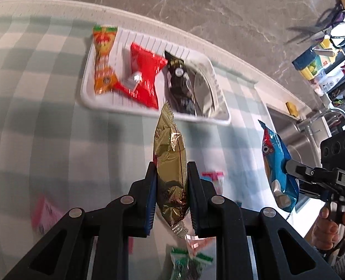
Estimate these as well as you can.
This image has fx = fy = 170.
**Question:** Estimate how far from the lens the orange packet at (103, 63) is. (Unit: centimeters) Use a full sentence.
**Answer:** From the lens, the orange packet at (103, 63) is about 22.3 cm away.

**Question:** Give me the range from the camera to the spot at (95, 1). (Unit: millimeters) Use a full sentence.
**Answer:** From the viewpoint of this photo, the spot at (95, 1) is 219 mm away.

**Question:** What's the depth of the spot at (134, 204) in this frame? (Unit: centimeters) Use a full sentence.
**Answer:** From the viewpoint of this photo, the spot at (134, 204) is 7.8 cm away.

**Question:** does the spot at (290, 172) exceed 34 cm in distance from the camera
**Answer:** No

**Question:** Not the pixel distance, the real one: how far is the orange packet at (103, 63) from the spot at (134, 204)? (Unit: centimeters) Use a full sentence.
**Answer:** A string stretched from the orange packet at (103, 63) to the spot at (134, 204) would measure 22.1 cm.

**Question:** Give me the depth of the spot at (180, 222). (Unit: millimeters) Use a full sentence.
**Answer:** The spot at (180, 222) has a depth from the camera of 99 mm.

